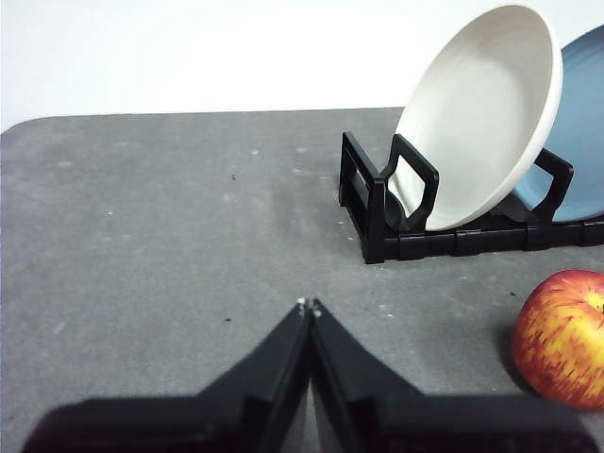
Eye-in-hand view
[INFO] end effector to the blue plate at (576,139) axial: 31.6 centimetres.
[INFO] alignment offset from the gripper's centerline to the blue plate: 26.5 centimetres to the right and 0.4 centimetres up.
